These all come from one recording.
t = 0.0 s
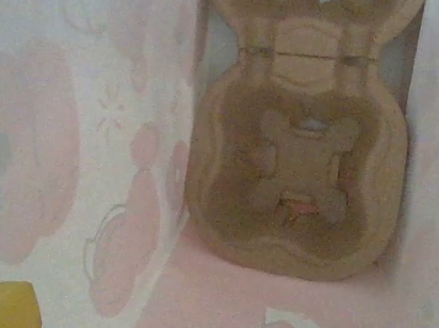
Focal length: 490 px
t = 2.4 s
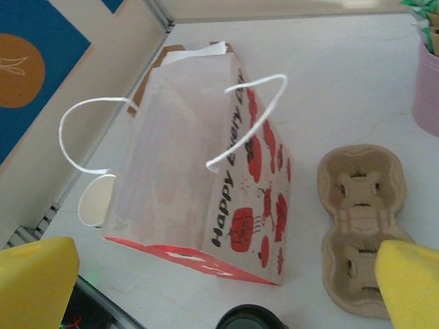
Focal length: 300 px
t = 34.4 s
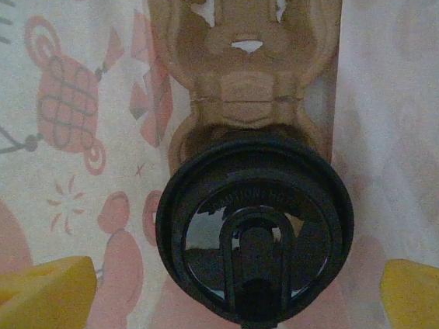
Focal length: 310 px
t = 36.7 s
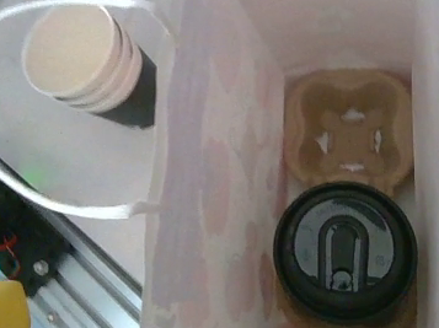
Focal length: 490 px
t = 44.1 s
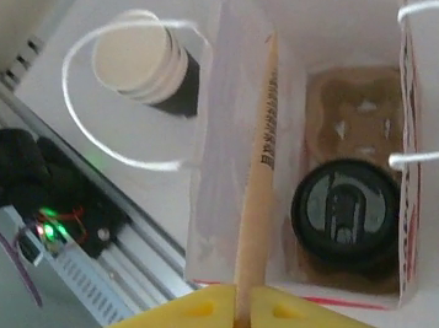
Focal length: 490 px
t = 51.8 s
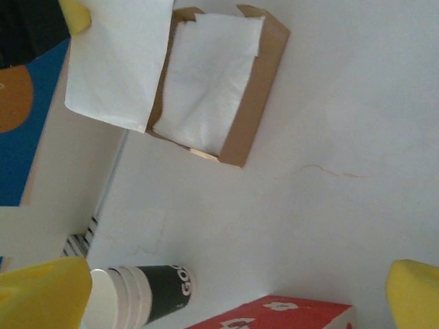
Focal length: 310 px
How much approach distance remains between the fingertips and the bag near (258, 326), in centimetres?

10.0 centimetres

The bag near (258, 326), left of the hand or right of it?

right

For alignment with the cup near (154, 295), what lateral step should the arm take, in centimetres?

left: 10.7 centimetres

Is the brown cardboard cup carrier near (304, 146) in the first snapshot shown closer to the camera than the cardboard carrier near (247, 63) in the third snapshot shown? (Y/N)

N

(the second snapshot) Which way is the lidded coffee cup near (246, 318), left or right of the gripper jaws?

right

